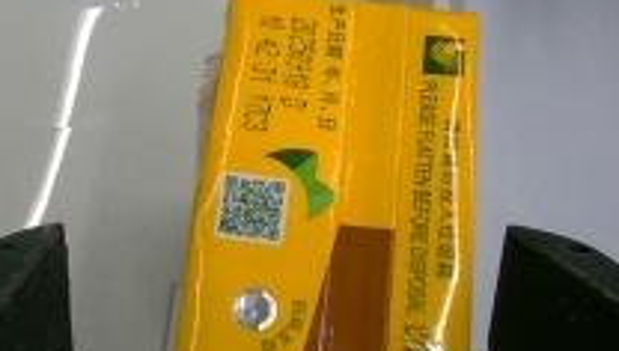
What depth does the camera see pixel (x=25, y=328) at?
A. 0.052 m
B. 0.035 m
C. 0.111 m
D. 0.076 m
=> D. 0.076 m
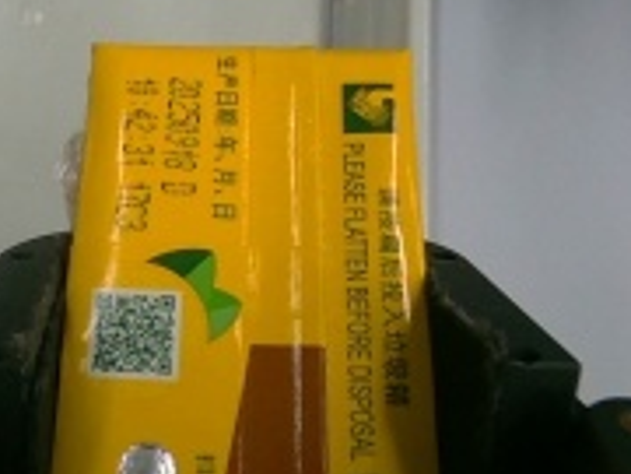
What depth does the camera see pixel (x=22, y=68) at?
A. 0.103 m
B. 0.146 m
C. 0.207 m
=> C. 0.207 m
